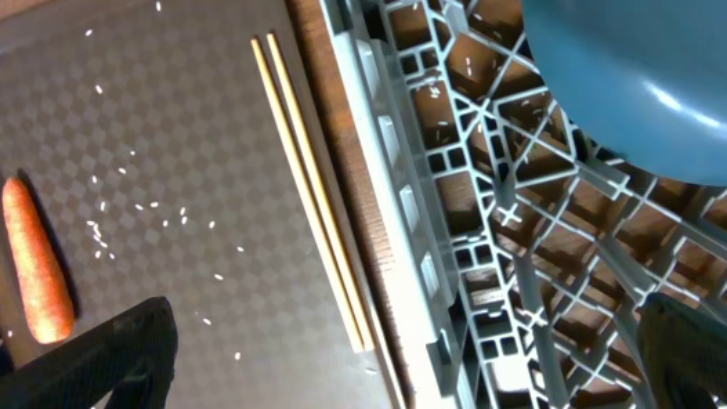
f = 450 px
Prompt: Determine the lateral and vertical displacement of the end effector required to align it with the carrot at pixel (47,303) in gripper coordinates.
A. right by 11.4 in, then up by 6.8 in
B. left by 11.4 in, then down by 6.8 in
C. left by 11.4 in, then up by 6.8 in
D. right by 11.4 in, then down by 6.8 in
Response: B.

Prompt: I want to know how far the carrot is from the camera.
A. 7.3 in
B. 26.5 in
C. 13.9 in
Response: C.

